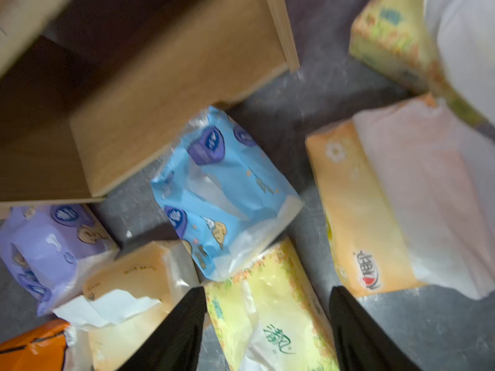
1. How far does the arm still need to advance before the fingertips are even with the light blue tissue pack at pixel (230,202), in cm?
Still 8.2 centimetres.
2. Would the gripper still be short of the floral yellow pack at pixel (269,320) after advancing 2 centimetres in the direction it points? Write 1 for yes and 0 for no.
1
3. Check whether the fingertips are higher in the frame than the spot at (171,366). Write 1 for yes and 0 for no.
1.
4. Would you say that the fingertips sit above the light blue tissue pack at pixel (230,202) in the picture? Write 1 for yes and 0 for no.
0.
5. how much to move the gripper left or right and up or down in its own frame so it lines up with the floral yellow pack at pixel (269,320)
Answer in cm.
It's 0.3 centimetres right and 7.7 centimetres down in the gripper's frame.
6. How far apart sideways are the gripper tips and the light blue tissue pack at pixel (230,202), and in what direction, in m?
That's 0.029 metres left.
